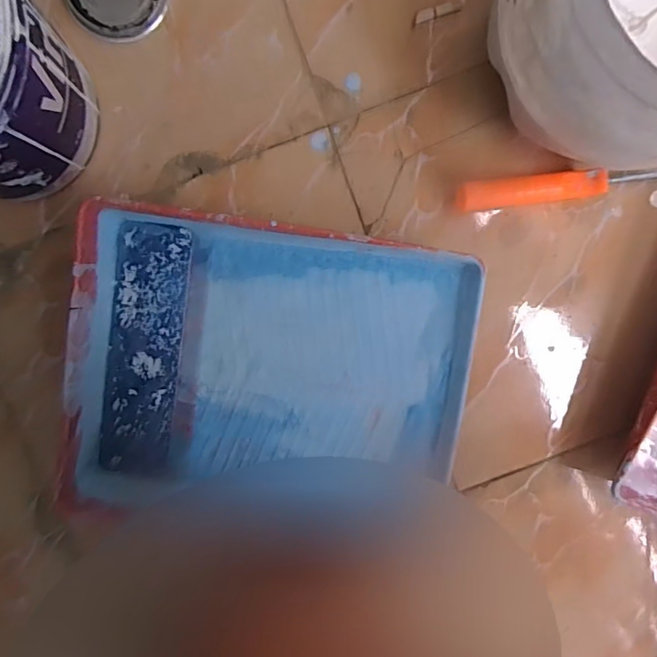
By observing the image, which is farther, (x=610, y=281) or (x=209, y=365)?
(x=610, y=281)

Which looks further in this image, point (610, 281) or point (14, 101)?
point (610, 281)

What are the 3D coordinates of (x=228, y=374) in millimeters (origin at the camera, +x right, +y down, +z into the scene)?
(-100, 47, 485)

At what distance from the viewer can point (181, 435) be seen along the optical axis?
49.4cm

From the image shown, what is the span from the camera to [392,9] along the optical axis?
488 mm

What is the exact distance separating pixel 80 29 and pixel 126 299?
25.0cm

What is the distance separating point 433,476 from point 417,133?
13.38 inches

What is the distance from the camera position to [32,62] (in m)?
0.33

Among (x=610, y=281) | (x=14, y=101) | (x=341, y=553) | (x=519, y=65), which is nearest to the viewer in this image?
(x=14, y=101)

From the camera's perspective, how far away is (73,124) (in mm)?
418

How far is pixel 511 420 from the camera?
0.54 metres

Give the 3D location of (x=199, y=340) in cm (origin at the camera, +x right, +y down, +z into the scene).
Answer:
(-13.0, 1.3, 48.9)

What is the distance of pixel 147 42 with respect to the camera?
471 mm

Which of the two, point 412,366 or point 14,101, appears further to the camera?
point 412,366

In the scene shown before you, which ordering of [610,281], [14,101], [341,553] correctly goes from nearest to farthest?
1. [14,101]
2. [341,553]
3. [610,281]

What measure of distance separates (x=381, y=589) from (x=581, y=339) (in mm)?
329

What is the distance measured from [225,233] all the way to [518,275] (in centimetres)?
30.2

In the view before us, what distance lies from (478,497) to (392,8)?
1.644 ft

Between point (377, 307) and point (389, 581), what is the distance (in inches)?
10.28

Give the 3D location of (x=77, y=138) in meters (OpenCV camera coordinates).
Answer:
(-0.222, -0.167, 0.435)

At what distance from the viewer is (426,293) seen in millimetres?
482

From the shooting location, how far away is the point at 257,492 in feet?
1.55

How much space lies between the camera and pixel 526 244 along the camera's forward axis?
20.64 inches
